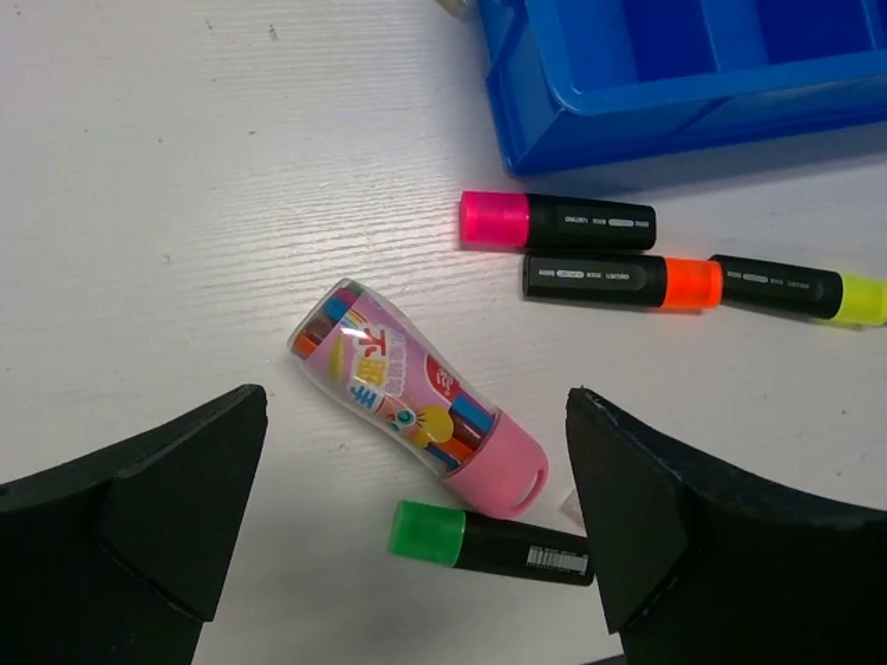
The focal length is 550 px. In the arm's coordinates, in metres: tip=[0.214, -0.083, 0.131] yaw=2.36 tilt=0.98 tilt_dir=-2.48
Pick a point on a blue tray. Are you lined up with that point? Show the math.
Blue tray: at (635, 96)
Spot straight below the gripper: (386, 393)
Gap right in the image: about 0.091 m
Gap up in the image: about 0.116 m
Image right, in the arm's axes = (cos(yaw), sin(yaw)) = (cos(2.36), sin(2.36)) = (-0.710, 0.704)
Image up, in the arm's axes = (-sin(yaw), cos(yaw)) = (-0.704, -0.710)
Move = gap right * image right + gap up * image up = 0.091 * (-0.710, 0.704) + 0.116 * (-0.704, -0.710) = (-0.146, -0.018) m
Goal = tip + move = (0.214, -0.083) + (-0.146, -0.018) = (0.068, -0.101) m
Length of the move = sqrt((-0.146)^2 + (-0.018)^2) = 0.147 m
Lined up (within 0.02 m)? 0.147 >= 0.02, so no
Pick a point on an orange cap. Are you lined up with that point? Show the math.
Orange cap: at (695, 287)
Spot straight below the gripper: (386, 393)
Gap right in the image: about 0.163 m
Gap up in the image: about 0.055 m
Image right, in the arm's axes = (cos(yaw), sin(yaw)) = (cos(2.36), sin(2.36)) = (-0.710, 0.704)
Image up, in the arm's axes = (-sin(yaw), cos(yaw)) = (-0.704, -0.710)
Move = gap right * image right + gap up * image up = 0.163 * (-0.710, 0.704) + 0.055 * (-0.704, -0.710) = (-0.154, 0.076) m
Goal = tip + move = (0.214, -0.083) + (-0.154, 0.076) = (0.060, -0.007) m
Length of the move = sqrt((-0.154)^2 + 0.076^2) = 0.172 m
Lined up (within 0.02 m)? 0.172 >= 0.02, so no
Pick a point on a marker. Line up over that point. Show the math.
Marker: at (821, 294)
Spot straight below the gripper: (386, 393)
Gap right in the image: about 0.239 m
Gap up in the image: about 0.053 m
Image right, in the arm's axes = (cos(yaw), sin(yaw)) = (cos(2.36), sin(2.36)) = (-0.710, 0.704)
Image up, in the arm's axes = (-sin(yaw), cos(yaw)) = (-0.704, -0.710)
Move = gap right * image right + gap up * image up = 0.239 * (-0.710, 0.704) + 0.053 * (-0.704, -0.710) = (-0.207, 0.131) m
Goal = tip + move = (0.214, -0.083) + (-0.207, 0.131) = (0.007, 0.048) m
Length of the move = sqrt((-0.207)^2 + 0.131^2) = 0.245 m
Lined up to begin with (within 0.02 m)? 0.245 >= 0.02, so no
